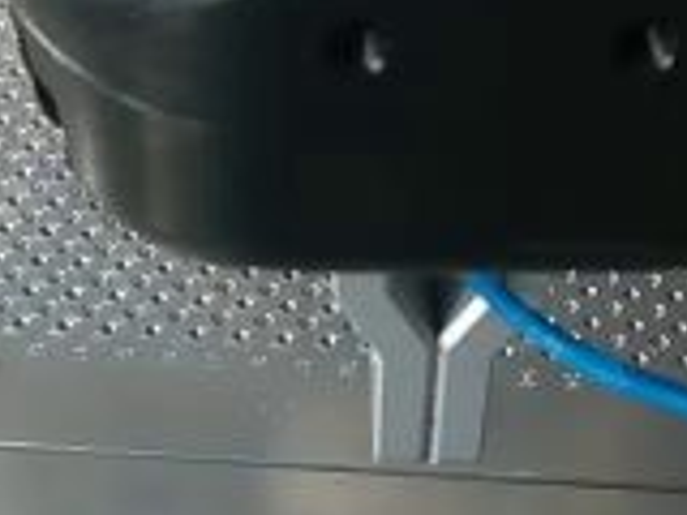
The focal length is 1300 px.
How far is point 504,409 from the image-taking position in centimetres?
56.1

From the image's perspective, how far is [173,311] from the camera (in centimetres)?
59.7

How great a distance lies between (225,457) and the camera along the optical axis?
53.8cm

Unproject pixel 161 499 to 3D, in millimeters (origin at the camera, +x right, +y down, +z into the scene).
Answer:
(-74, 98, 522)

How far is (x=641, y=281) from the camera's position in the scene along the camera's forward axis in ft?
2.029

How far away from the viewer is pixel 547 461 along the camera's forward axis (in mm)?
542

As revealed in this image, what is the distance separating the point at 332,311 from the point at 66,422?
0.133 metres

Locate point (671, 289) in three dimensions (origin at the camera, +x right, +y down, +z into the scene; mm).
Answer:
(154, 15, 614)

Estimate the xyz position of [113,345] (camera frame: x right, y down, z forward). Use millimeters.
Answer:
(-103, 39, 581)

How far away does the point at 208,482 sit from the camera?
1.734 ft

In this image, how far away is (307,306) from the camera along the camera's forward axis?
0.601 meters

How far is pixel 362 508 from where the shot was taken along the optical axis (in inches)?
20.54

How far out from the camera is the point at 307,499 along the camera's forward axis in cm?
52.4
